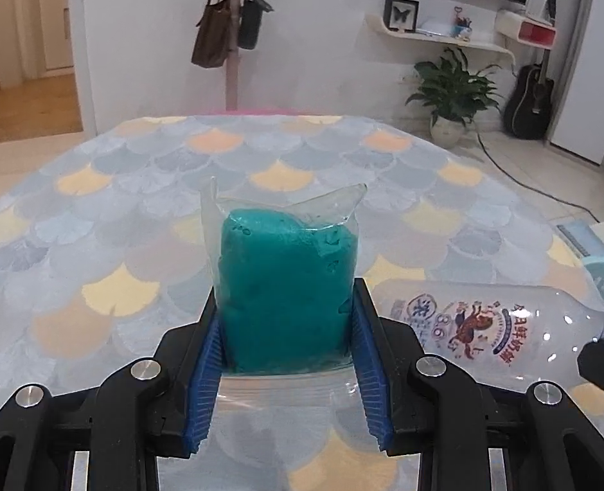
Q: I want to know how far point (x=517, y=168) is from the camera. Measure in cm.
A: About 202.4 cm from the camera.
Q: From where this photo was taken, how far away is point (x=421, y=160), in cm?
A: It's roughly 42.1 cm from the lens.
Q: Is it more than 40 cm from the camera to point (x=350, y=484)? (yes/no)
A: no
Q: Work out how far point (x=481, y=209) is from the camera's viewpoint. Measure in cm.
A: The depth is 36.8 cm.
